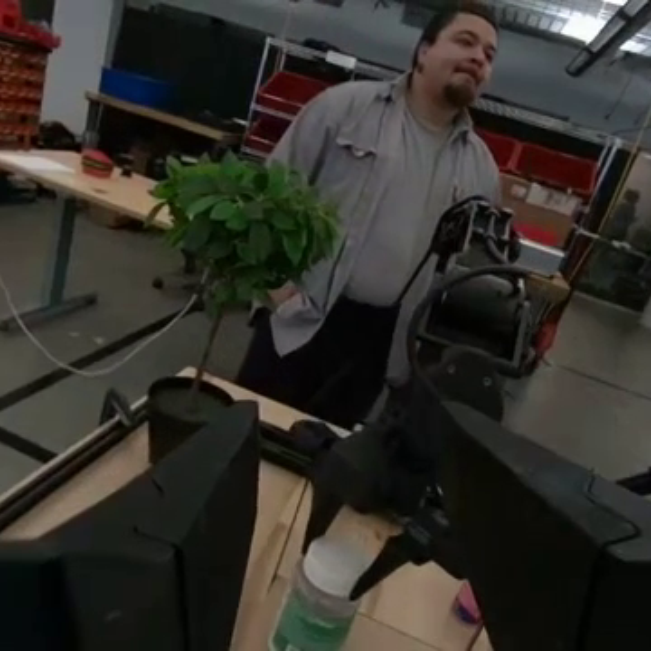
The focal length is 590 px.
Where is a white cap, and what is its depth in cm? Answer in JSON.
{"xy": [335, 563], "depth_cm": 47.9}
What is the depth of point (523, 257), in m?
2.377
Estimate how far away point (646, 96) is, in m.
4.483
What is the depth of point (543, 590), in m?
0.070
